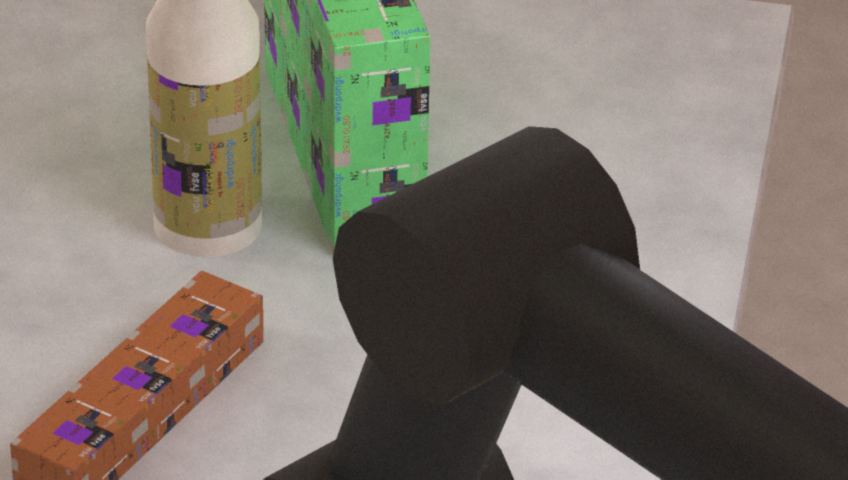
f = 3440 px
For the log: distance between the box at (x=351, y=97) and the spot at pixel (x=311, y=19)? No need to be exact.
Approximately 7 cm
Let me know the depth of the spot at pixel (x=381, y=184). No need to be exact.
Approximately 216 cm
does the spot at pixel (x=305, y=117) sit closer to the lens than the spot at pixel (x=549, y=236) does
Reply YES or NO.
NO
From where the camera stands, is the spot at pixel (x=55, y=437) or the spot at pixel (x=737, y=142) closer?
The spot at pixel (x=55, y=437)
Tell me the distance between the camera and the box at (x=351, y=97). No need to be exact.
Approximately 212 cm
